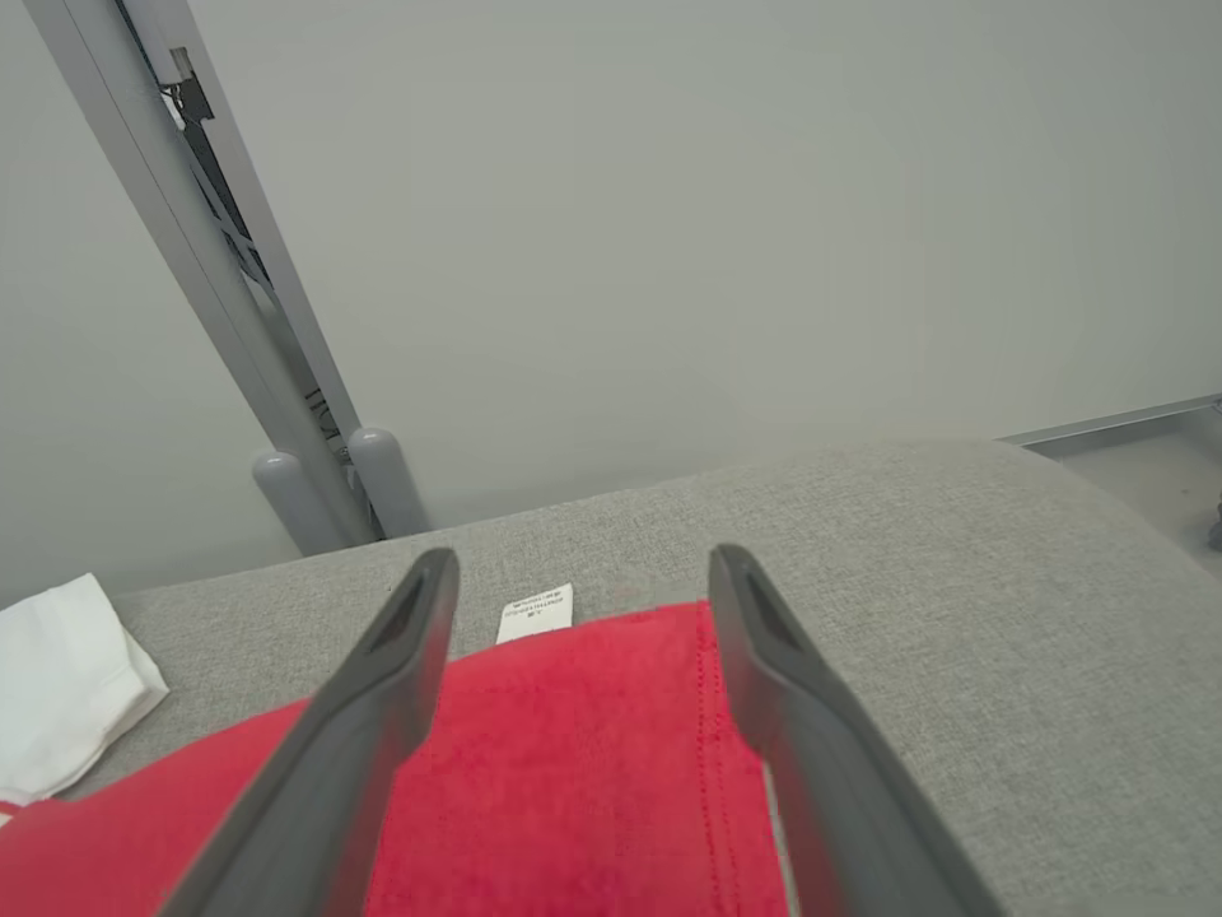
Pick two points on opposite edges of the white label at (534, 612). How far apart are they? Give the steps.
Actual size: about 2.6 cm
Opposite edges: (501, 621), (571, 604)
Size in pixels = sqrt((571 - 501)^2 + (621 - 604)^2) = 72 px
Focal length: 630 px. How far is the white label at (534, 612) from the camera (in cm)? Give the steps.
Depth = focal length * actual size / size in pixels = 630 * 2.6 / 72 = 22.8 cm
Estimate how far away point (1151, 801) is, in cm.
16.5
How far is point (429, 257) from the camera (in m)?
0.417
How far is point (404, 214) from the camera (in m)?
0.397
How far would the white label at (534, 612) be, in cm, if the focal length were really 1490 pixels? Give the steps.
Depth = focal length * actual size / size in pixels = 1490 * 2.6 / 72 = 53.8 cm
